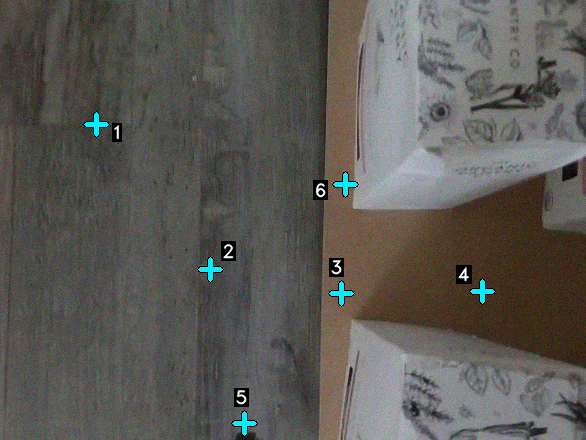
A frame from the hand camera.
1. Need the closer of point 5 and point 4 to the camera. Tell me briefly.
It's point 4.
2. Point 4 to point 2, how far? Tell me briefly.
It's about 20.2 centimetres.
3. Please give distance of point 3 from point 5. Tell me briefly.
About 14.0 centimetres apart.
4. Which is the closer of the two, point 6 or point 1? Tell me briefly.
Pretty sure it's point 6.
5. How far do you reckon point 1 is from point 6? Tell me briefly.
They're about 20.7 centimetres apart.
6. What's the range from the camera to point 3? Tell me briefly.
It's about 36.3 centimetres away.
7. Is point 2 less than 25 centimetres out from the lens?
No.
